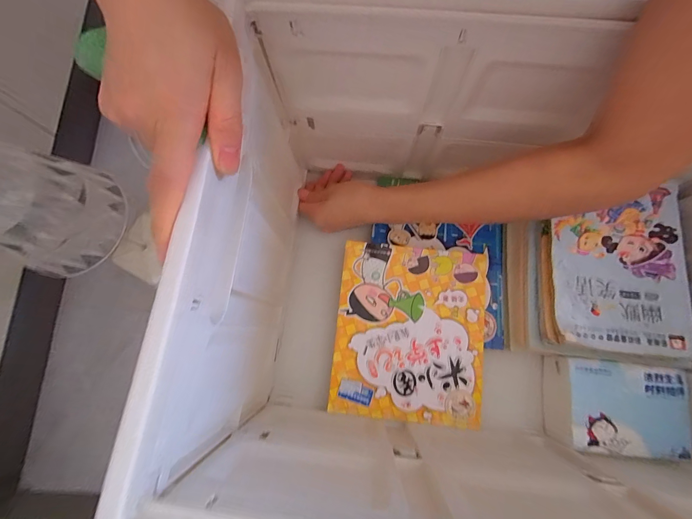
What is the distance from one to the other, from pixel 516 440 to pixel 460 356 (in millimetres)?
99

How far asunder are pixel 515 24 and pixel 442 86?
74mm

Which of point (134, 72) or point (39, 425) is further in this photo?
point (39, 425)

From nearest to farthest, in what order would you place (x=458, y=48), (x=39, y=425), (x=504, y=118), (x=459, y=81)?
(x=458, y=48), (x=459, y=81), (x=504, y=118), (x=39, y=425)

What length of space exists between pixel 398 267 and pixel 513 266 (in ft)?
0.468

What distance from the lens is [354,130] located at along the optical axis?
0.368 meters

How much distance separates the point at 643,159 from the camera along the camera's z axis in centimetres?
22.6

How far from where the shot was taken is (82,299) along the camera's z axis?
45.1cm

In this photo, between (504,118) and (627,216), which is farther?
(627,216)

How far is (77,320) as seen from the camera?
0.452 m

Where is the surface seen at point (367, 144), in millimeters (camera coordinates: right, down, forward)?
(26, -136, 392)

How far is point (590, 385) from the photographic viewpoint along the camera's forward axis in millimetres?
364

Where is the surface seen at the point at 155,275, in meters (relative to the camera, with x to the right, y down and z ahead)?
(-0.255, 0.022, 0.440)

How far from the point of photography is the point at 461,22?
0.229 m

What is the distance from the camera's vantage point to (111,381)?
44.9 centimetres

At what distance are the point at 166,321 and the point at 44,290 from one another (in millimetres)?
399

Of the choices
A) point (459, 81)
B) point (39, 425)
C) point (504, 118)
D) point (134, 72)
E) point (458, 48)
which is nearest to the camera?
point (134, 72)

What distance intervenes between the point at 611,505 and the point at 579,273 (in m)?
0.215

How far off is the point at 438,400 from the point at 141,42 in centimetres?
41.6

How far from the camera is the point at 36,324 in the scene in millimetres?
423

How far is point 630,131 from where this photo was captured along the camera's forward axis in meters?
0.220

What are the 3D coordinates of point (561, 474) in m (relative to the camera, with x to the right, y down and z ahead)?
(0.184, 0.184, 0.280)
